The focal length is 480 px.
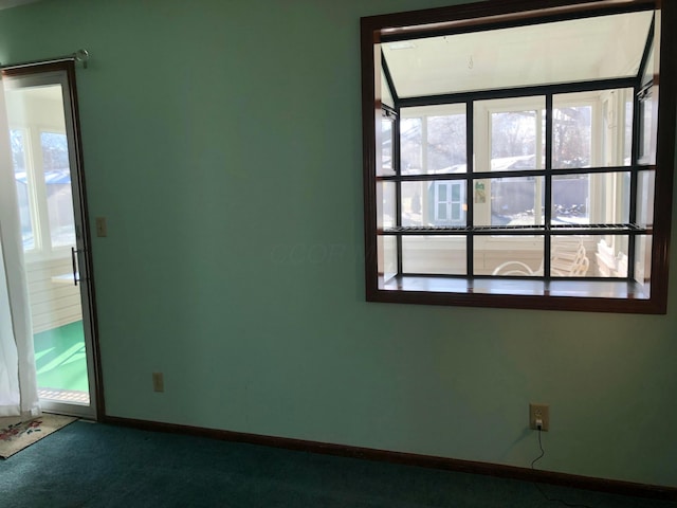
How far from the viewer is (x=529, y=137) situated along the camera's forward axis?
8.63 ft

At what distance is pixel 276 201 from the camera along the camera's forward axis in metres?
2.45

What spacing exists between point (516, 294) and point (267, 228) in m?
1.24

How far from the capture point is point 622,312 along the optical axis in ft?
6.63

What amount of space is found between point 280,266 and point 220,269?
351mm

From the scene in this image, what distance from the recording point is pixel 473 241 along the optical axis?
256 centimetres

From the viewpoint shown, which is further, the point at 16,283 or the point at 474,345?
the point at 16,283

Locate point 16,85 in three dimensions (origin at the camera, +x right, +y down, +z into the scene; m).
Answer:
(-1.90, -0.99, 2.85)

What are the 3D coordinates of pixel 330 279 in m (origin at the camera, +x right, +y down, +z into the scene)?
(-0.04, 0.13, 2.41)

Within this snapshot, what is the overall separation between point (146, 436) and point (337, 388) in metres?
1.18

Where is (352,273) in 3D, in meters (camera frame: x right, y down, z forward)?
(0.07, 0.10, 2.37)

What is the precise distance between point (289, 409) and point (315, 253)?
33.2 inches

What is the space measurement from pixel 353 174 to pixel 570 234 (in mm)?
1014

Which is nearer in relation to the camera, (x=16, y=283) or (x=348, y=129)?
(x=348, y=129)

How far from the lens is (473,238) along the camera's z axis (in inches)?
101

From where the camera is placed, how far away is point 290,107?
237 centimetres

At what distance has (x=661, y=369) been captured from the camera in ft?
6.63

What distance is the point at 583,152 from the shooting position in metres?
2.54

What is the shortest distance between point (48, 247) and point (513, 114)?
2.98 metres

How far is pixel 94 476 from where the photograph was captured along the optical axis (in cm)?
235
